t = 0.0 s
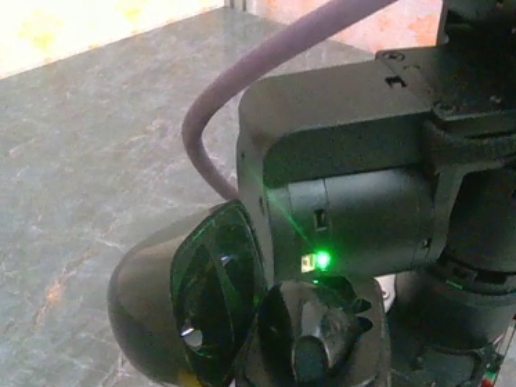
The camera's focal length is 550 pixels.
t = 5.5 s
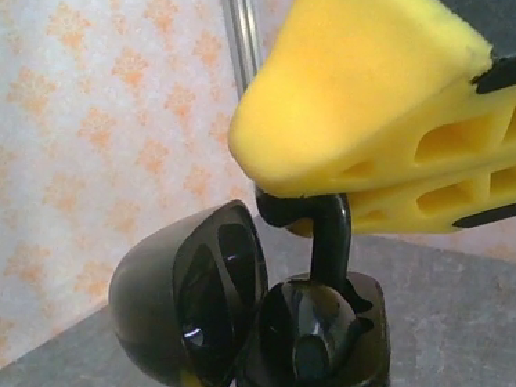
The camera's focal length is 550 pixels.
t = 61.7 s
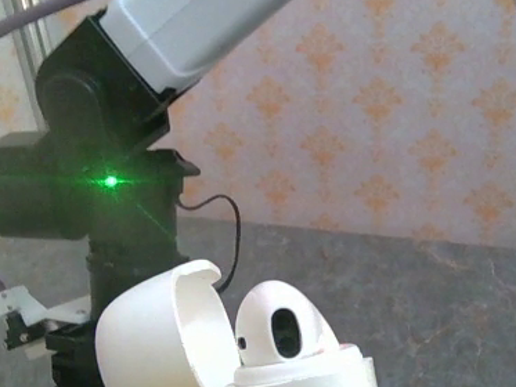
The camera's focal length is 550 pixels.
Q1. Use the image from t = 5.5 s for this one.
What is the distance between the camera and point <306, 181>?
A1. 7.9 centimeters

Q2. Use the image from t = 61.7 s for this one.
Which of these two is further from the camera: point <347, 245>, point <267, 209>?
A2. Point <267, 209>

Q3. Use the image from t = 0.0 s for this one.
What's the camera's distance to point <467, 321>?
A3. 21.7 centimeters

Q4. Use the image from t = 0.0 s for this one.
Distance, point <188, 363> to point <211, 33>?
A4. 80.1 centimeters

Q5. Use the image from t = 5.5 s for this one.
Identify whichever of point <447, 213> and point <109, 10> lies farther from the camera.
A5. Point <109, 10>

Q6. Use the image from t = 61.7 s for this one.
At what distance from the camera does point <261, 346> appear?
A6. 6.9 centimeters

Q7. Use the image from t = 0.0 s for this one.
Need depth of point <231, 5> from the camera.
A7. 94.2 centimeters

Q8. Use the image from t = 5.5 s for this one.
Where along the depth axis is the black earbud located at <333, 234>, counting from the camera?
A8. 8.6 centimeters

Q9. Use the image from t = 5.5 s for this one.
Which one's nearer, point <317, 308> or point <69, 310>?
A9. Point <317, 308>

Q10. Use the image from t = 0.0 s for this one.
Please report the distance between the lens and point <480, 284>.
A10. 20.3 centimeters

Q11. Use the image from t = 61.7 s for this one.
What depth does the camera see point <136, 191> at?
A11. 33.6 centimeters

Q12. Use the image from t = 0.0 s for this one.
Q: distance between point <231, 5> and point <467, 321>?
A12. 82.3 centimeters

